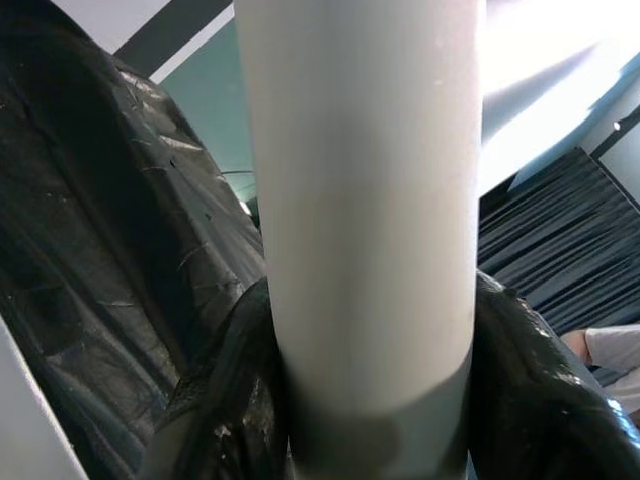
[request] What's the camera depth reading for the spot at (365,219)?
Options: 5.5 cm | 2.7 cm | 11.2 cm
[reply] 5.5 cm
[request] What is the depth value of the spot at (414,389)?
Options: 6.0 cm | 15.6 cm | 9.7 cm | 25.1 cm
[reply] 6.0 cm
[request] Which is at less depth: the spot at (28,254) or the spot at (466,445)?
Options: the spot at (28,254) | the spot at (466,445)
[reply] the spot at (466,445)
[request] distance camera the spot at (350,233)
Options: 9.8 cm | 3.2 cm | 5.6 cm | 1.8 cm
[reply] 5.6 cm
